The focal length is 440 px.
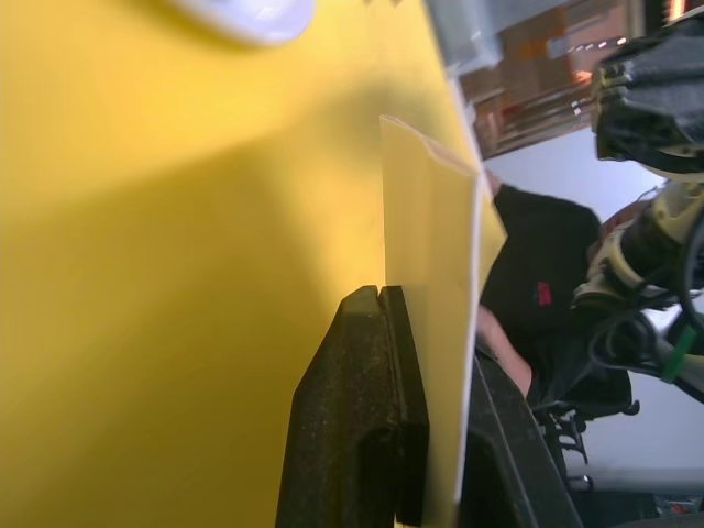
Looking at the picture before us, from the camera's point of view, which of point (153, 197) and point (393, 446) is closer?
point (393, 446)

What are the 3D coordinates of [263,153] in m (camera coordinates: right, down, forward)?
(-0.024, -0.031, 0.117)

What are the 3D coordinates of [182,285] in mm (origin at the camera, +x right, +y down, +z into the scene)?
(-34, 3, 84)

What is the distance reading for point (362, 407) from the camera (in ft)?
0.19

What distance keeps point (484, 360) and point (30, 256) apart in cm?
7.1

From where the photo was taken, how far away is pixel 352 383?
0.06 metres

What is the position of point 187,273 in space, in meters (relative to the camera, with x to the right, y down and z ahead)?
(-0.033, 0.001, 0.086)

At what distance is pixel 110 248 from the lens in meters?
0.07

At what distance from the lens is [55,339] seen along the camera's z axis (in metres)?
0.07

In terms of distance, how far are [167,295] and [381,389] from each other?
46 mm

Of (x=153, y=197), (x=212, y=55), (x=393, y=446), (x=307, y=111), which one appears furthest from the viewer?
(x=307, y=111)

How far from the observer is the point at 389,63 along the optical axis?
250 mm

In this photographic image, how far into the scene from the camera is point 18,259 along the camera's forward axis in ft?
0.20

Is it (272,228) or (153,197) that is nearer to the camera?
(153,197)

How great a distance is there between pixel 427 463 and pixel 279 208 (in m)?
0.08

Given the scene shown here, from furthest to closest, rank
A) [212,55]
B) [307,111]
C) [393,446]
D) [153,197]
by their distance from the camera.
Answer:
[307,111] → [212,55] → [153,197] → [393,446]

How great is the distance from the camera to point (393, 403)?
0.193 feet

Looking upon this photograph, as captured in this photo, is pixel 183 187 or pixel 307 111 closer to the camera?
pixel 183 187

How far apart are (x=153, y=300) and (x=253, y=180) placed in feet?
0.14

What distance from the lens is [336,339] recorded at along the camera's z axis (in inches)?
2.83

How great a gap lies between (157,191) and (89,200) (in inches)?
0.54

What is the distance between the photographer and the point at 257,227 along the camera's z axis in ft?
0.35

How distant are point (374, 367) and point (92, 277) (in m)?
0.05
